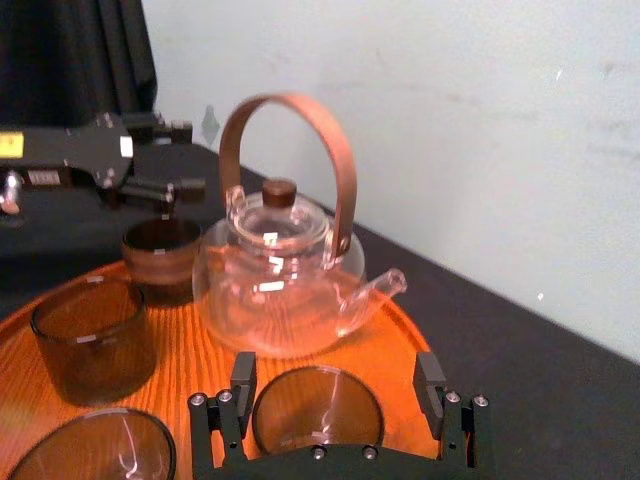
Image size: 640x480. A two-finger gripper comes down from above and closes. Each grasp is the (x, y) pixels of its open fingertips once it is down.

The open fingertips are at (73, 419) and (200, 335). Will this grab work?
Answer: No

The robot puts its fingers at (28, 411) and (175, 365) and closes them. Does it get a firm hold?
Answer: No

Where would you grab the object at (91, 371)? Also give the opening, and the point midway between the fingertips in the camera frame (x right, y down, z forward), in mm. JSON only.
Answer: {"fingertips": [[22, 360], [162, 318]], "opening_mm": 87, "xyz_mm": [-155, 63, 271]}

